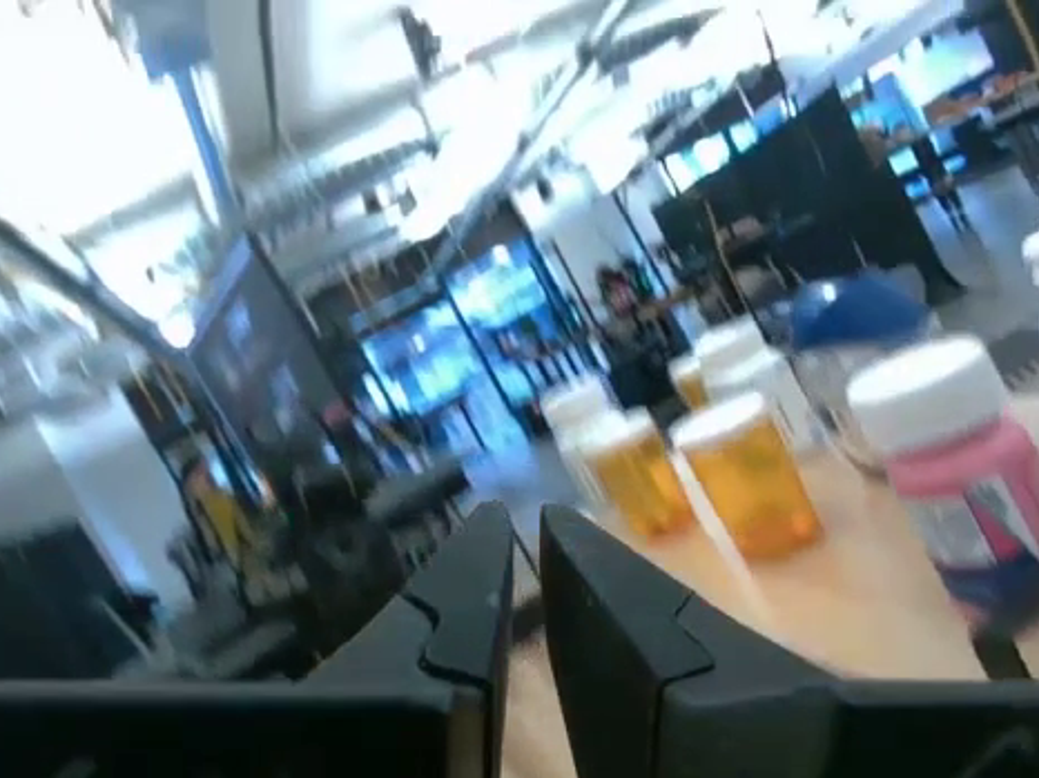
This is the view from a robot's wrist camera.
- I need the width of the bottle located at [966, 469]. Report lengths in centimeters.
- 3.8 cm
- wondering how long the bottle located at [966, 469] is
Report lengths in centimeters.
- 7.4 cm
